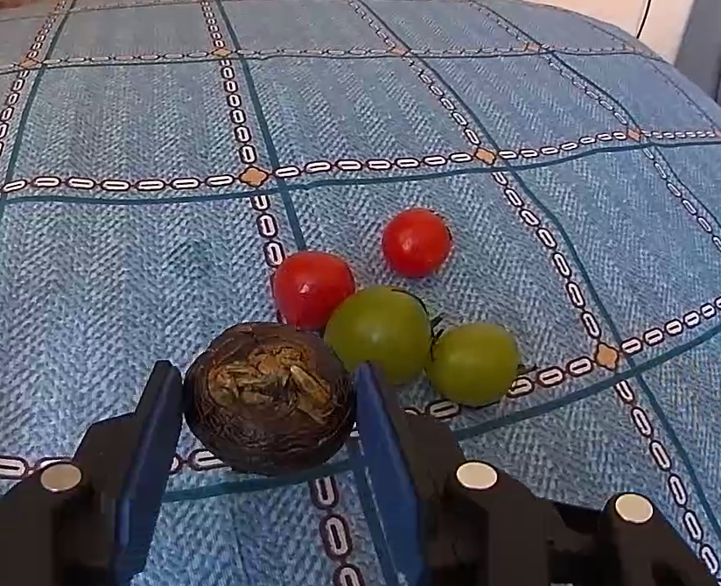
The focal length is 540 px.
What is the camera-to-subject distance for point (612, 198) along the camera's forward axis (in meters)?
0.28

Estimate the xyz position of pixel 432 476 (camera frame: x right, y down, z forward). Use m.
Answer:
(0.013, 0.031, 0.086)

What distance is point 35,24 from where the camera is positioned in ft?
1.04

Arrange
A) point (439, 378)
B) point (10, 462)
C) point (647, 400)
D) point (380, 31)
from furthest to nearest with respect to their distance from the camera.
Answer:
point (380, 31)
point (647, 400)
point (439, 378)
point (10, 462)

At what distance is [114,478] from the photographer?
0.08 m

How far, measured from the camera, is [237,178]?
0.775 ft

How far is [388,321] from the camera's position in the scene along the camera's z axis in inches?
6.37

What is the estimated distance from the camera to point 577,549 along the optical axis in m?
0.07

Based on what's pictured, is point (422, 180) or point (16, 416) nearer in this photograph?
point (16, 416)

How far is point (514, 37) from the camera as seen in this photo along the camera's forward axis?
407mm

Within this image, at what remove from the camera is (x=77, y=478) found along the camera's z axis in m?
0.07

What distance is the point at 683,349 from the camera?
0.22 m

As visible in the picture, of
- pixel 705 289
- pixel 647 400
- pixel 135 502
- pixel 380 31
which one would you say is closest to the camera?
pixel 135 502

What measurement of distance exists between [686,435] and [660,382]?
27mm

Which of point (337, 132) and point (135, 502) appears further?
point (337, 132)

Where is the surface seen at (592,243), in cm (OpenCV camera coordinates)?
(11.6, -2.2, 24.9)

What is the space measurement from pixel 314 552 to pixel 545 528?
8.7 centimetres

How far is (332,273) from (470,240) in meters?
0.08

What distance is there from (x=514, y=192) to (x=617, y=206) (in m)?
0.06

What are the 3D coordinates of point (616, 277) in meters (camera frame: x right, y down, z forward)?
(0.124, -0.005, 0.239)

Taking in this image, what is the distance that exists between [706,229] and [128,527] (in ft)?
1.06

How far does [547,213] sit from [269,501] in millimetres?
189

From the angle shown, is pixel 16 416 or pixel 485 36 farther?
pixel 485 36
